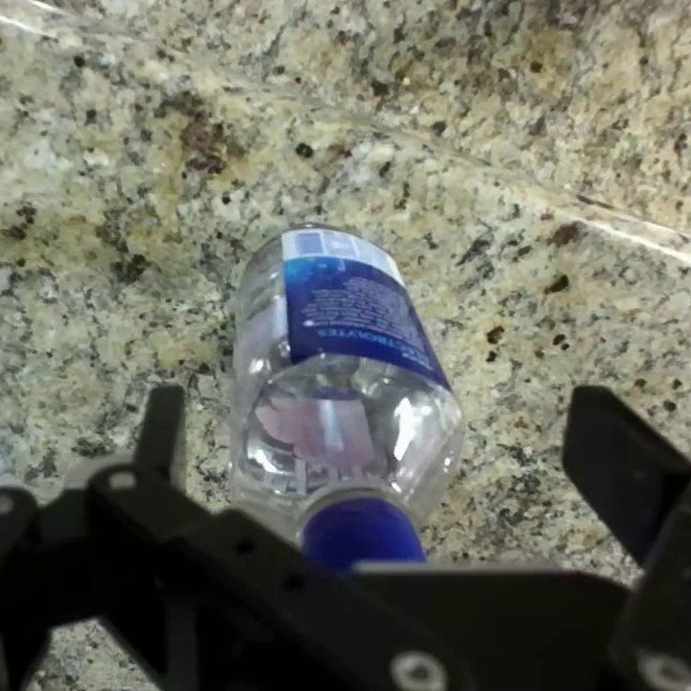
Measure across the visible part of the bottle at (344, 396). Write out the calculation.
Real size ≈ 6.6 cm
Edge pixels: (234, 394), (456, 400)
Apparent size = √((456 − 234)² + (400 − 394)²) = 222 px
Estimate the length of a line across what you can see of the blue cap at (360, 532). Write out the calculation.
Real size ≈ 2.8 cm
Edge pixels: (301, 540), (414, 526)
Apparent size = √((414 − 301)² + (540 − 526)²) = 114 px
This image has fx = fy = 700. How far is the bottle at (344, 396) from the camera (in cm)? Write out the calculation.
Depth = focal length × real size ÷ apparent size = 700 × 6.6 ÷ 222 = 20.8 cm
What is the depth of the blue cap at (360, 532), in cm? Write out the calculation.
Depth = focal length × real size ÷ apparent size = 700 × 2.8 ÷ 114 = 17.2 cm
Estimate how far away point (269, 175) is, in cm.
29.4
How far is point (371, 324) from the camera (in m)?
0.213
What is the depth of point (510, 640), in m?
0.084
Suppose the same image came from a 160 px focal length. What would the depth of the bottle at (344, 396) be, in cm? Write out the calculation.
Depth = focal length × real size ÷ apparent size = 160 × 6.6 ÷ 222 = 4.8 cm
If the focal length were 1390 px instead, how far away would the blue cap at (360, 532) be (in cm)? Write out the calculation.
Depth = focal length × real size ÷ apparent size = 1390 × 2.8 ÷ 114 = 34.1 cm
